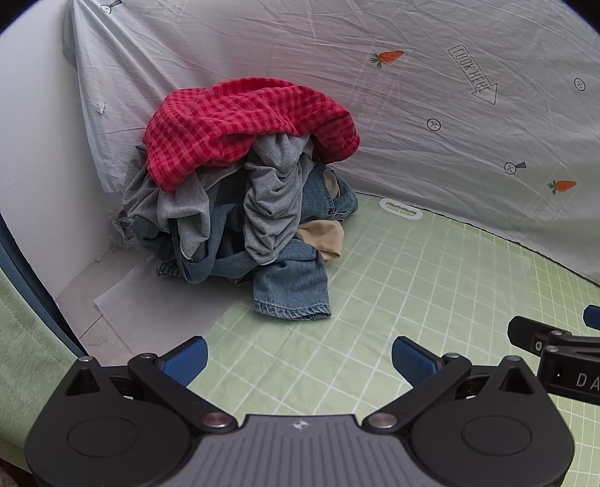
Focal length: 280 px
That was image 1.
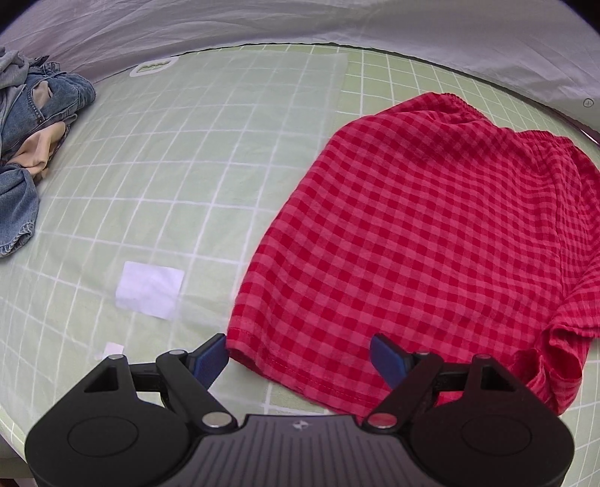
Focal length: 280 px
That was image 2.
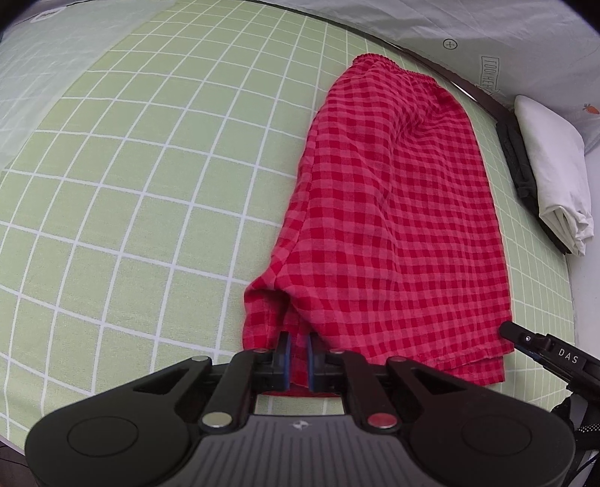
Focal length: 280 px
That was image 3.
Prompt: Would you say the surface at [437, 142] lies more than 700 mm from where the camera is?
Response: nope

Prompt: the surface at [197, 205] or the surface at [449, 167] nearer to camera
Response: the surface at [197, 205]

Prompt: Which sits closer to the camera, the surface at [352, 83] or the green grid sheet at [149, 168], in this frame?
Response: the green grid sheet at [149, 168]

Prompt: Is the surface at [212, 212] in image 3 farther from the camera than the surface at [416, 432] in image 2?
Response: yep

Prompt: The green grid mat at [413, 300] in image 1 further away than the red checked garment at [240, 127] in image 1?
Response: yep

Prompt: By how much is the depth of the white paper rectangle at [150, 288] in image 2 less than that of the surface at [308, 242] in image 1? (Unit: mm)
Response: 250 mm

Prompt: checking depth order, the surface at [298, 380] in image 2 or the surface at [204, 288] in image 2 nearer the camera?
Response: the surface at [298, 380] in image 2

